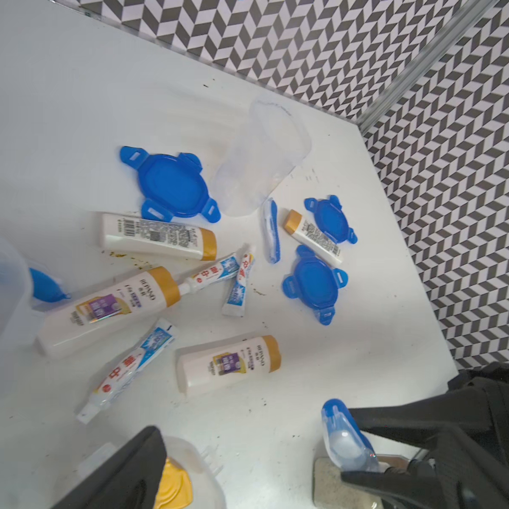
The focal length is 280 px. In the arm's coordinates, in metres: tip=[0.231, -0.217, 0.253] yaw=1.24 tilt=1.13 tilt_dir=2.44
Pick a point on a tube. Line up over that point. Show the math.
Tube: at (133, 361)
Where the gripper would land: (128, 446)
Gap right in the image ≈ -0.016 m
Gap up in the image ≈ 0.064 m
Image right, in the arm's axes = (cos(yaw), sin(yaw)) = (cos(1.24), sin(1.24)) = (0.325, 0.946)
Image up, in the arm's axes = (-sin(yaw), cos(yaw)) = (-0.946, 0.325)
Move = gap right * image right + gap up * image up = -0.016 * (0.325, 0.946) + 0.064 * (-0.946, 0.325) = (-0.066, 0.006) m
Target = tip + move = (0.231, -0.217) + (-0.066, 0.006) = (0.165, -0.211) m
Distance to move = sqrt((-0.066)^2 + 0.006^2) = 0.066 m
Lined up before the move (within 0.02 m)? 0.066 >= 0.02, so no
